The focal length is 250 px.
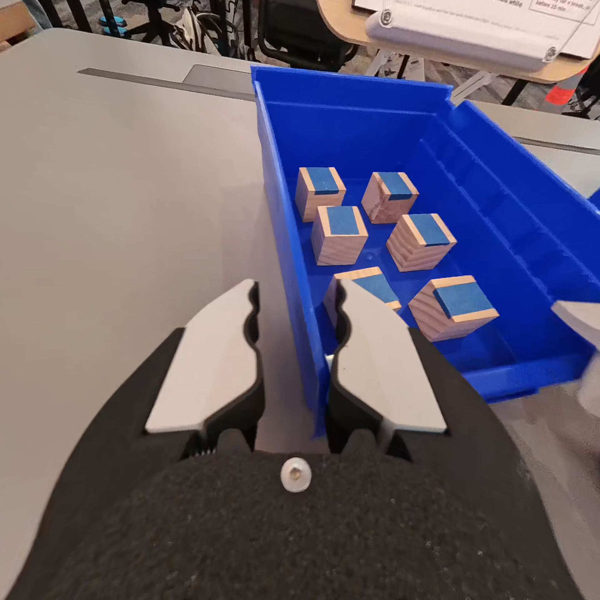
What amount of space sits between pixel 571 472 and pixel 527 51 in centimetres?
40.5

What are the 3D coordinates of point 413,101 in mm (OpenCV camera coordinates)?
(120, -210, 266)

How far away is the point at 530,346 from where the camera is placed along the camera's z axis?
203 millimetres

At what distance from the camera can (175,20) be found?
2196 mm

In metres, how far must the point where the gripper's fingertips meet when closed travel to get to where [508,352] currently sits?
0.203

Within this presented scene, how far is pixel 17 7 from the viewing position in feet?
1.431

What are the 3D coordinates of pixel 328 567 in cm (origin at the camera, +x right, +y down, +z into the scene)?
(0.4, 4.1, 3.9)

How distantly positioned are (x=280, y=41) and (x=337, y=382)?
6.417 feet

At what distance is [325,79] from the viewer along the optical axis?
0.778 feet

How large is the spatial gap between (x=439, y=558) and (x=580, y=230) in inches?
9.20

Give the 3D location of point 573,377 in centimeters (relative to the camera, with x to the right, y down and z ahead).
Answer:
(17.1, 4.8, 15.7)

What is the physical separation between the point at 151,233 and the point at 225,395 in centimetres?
22.7

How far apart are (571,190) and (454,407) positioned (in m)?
0.215

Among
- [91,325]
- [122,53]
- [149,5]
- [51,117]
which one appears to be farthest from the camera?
[149,5]

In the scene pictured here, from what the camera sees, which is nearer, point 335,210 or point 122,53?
point 335,210

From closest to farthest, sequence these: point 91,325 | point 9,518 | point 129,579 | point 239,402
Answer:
1. point 129,579
2. point 239,402
3. point 9,518
4. point 91,325

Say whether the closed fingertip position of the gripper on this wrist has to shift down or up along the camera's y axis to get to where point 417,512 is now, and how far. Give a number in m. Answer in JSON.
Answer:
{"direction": "down", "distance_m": 0.047}

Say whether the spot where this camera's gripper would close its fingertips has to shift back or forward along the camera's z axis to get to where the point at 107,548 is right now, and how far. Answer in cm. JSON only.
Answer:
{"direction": "back", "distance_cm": 10.3}

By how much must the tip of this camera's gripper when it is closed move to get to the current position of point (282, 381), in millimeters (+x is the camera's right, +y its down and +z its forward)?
(-11, 69, 39)

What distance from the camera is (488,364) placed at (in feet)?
0.687

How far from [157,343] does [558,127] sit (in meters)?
0.847

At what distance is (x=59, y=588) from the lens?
0.121 feet

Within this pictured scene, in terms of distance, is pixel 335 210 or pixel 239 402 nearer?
pixel 239 402

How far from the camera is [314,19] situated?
1.288 m

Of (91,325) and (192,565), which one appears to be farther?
(91,325)

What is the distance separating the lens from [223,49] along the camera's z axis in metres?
1.576

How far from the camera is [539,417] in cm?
19.3
